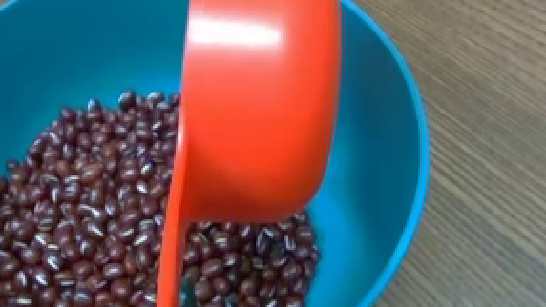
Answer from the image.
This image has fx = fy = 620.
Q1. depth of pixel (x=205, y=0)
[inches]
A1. Roughly 4 in.

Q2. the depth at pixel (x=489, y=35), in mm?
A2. Roughly 346 mm.

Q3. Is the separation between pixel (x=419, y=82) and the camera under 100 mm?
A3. No.

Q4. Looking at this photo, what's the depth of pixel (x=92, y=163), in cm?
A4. Roughly 23 cm.

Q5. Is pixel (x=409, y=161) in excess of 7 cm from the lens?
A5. Yes.

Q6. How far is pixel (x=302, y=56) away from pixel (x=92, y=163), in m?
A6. Roughly 0.14 m.

